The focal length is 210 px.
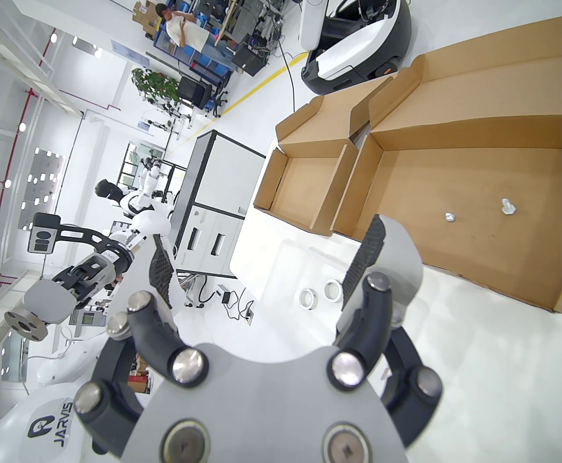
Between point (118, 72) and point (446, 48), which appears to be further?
point (118, 72)

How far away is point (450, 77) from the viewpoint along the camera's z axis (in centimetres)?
39.7

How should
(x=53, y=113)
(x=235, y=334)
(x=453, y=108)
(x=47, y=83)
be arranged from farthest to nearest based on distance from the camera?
(x=53, y=113)
(x=47, y=83)
(x=235, y=334)
(x=453, y=108)

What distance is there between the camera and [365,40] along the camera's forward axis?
3.675ft

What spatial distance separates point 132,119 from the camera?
5299 mm

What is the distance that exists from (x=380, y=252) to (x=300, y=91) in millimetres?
2524

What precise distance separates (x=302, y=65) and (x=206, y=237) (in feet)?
7.428

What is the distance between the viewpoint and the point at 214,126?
428.3 centimetres

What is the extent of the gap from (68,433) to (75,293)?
18.3 cm

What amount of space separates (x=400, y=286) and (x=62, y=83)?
7105 millimetres

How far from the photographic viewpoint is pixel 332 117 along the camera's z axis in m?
0.611

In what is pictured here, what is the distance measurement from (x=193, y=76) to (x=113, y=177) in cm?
325.3

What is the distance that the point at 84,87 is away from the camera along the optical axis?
15.075ft

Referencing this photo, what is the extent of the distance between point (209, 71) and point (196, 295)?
4.324 meters

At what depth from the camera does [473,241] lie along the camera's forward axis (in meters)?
0.289

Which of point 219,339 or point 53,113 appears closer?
point 219,339

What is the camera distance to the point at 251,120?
295.1 centimetres

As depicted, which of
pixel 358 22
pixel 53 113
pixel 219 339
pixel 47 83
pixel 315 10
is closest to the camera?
pixel 315 10

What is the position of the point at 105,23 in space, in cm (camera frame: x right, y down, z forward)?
(-286.3, -356.2, 332.4)

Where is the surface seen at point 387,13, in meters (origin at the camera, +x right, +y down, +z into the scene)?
(0.691, -1.245, 1.108)

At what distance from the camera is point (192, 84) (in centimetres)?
346.8

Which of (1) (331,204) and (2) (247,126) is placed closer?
(1) (331,204)

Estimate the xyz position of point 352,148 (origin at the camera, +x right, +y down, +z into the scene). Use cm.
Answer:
(18.4, -17.3, 46.5)
